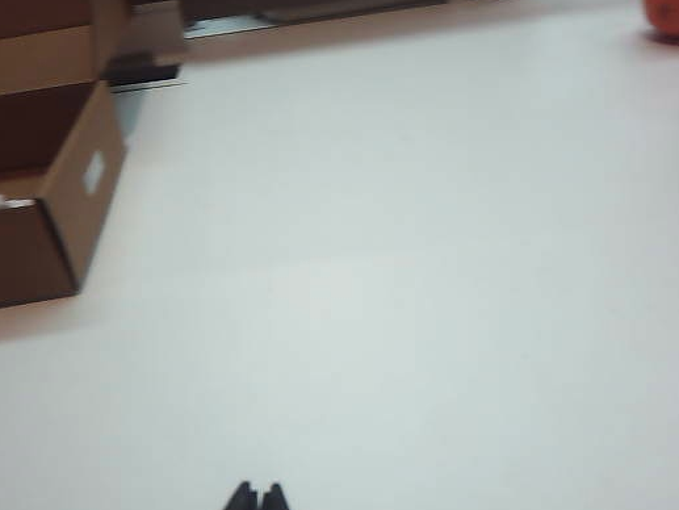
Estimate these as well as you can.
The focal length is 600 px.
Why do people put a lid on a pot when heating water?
A lid keeps heat in, so the water boils sooner.
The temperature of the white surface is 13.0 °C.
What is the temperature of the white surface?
The white surface is at 13.0 °C.
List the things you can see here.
Cardboard box, white surface, orange object, black gripper tips
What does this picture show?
It shows a mostly empty white surface with an open brown cardboard box on the left, part of an orange object in the top right corner and dark gripper tips at the bottom.
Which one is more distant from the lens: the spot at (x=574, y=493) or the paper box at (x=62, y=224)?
the paper box at (x=62, y=224)
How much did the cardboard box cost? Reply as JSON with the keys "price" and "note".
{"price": null, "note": "The photo can't show what the box cost."}
